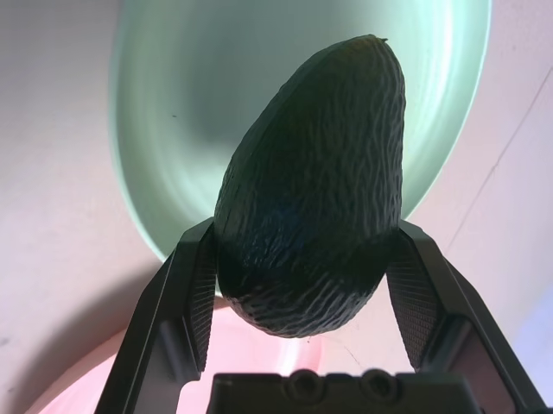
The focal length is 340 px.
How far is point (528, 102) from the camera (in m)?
0.267
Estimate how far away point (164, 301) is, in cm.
8.1
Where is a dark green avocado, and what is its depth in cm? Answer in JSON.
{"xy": [314, 181], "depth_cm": 8.6}
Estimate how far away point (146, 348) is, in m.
0.071
